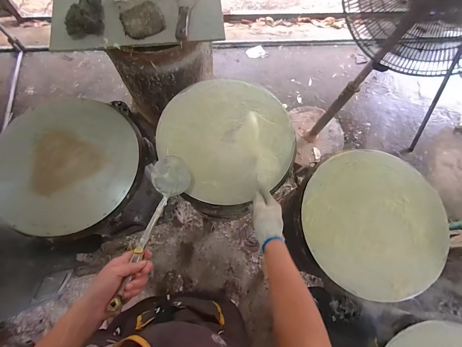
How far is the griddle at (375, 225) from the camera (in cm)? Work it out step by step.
Edge pixels: (375, 149), (375, 302)
Physical size ≈ 40.2 cm
Apparent size = 302 − 149 = 153 px
Focal length ≈ 250 px
Distance from the camera = focal length × physical size / apparent size = 250 × 40.2 / 153 = 65.7 cm
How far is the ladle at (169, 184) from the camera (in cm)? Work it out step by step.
Edge pixels: (183, 159), (107, 311)
Physical size ≈ 35.9 cm
Apparent size = √((183 − 107)² + (311 − 159)²) = 170 px
Distance from the camera = focal length × physical size / apparent size = 250 × 35.9 / 170 = 52.8 cm
